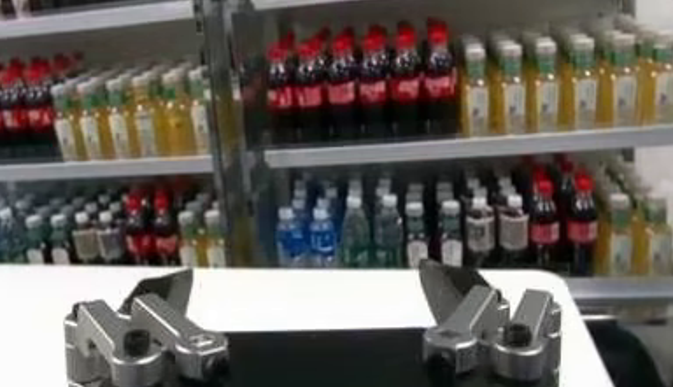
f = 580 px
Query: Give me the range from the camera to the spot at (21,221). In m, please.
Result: 1.490m.
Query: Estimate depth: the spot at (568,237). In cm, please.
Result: 130.7cm.
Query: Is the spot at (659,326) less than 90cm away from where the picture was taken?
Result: No.
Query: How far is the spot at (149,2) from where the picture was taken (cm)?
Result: 126.1cm.
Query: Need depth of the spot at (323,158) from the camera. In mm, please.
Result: 1293mm.
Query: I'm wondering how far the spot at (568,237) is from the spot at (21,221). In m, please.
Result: 1.351m.
